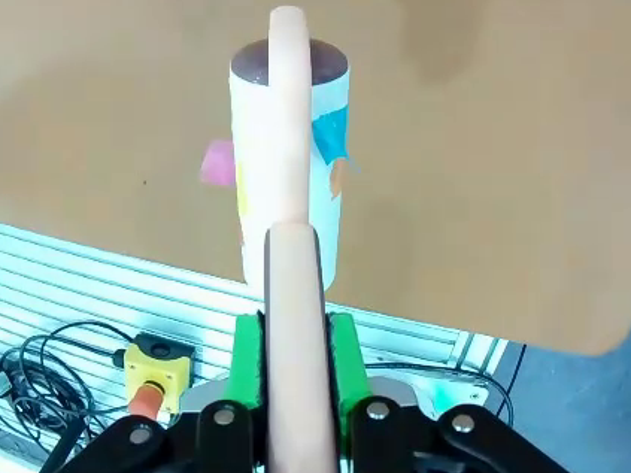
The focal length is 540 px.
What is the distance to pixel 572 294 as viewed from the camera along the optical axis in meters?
0.433

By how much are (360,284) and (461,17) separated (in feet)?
0.763

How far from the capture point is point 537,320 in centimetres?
44.7

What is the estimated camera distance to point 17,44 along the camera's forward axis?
1.337ft

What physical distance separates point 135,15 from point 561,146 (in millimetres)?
344

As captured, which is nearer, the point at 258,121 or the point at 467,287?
the point at 258,121

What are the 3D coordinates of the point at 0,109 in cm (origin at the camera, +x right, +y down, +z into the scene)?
(-29.6, -11.9, 44.0)

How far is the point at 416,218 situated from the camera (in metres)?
0.424

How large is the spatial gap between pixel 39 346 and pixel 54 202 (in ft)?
0.866

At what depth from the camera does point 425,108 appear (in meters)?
0.383

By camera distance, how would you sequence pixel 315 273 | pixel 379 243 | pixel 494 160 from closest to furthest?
pixel 315 273
pixel 494 160
pixel 379 243

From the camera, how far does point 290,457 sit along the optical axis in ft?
0.358

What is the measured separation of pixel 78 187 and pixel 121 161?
2.26 inches

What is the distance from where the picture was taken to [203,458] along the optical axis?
3.79 inches

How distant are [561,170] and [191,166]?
0.971ft

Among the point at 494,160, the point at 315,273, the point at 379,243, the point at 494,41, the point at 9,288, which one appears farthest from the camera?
the point at 9,288

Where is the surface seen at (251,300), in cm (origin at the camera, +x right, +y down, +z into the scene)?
(-6.5, 6.6, 54.7)

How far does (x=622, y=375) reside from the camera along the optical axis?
1.271 metres

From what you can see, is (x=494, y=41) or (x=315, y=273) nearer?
(x=315, y=273)

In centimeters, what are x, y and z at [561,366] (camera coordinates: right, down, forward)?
(64.6, 34.0, 129.2)

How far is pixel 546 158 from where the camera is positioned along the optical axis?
1.259 ft

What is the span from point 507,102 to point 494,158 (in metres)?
0.045
